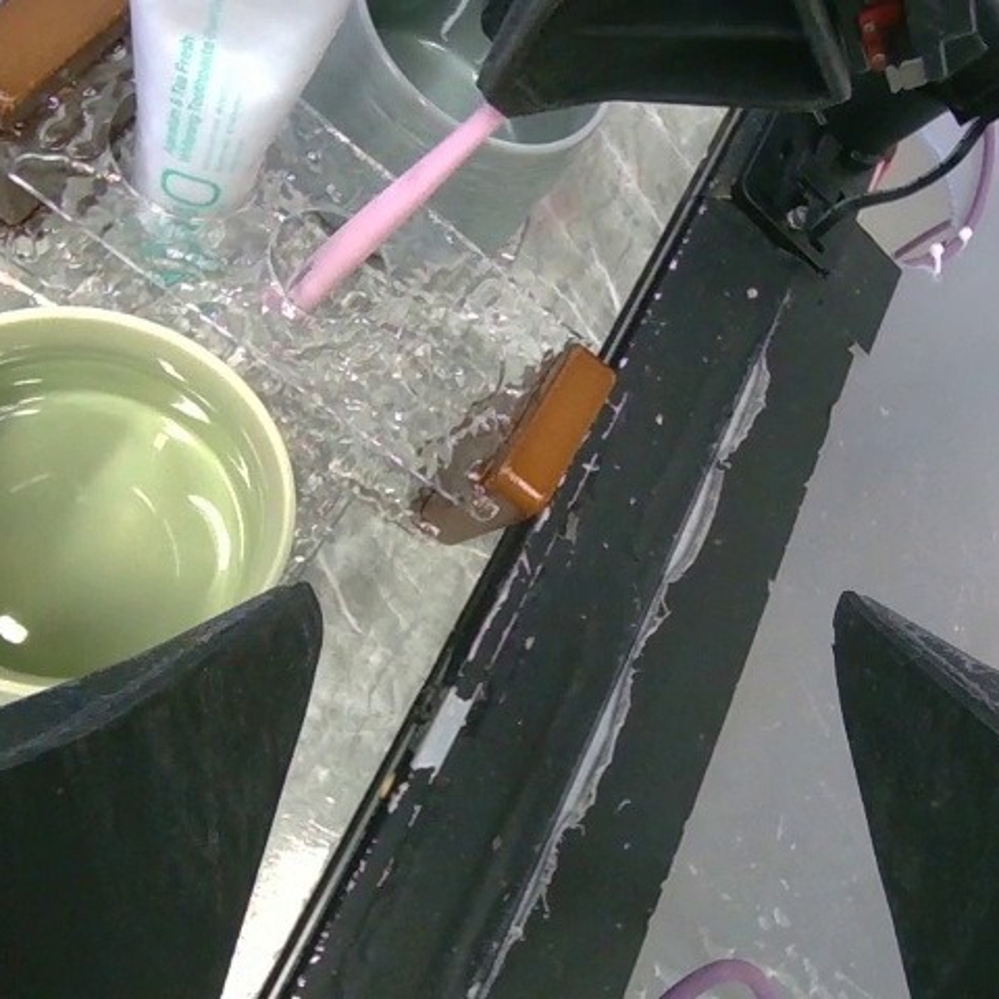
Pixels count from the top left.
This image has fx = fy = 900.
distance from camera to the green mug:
0.268 m
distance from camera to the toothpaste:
0.204 m
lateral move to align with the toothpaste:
left: 0.083 m
